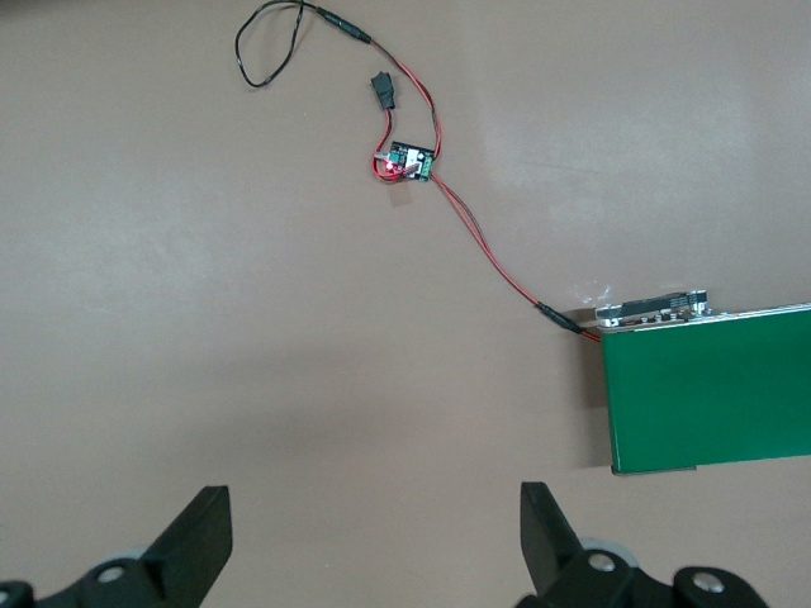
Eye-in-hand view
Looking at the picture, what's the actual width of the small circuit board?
0.048 m

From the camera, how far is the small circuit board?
About 0.544 m.

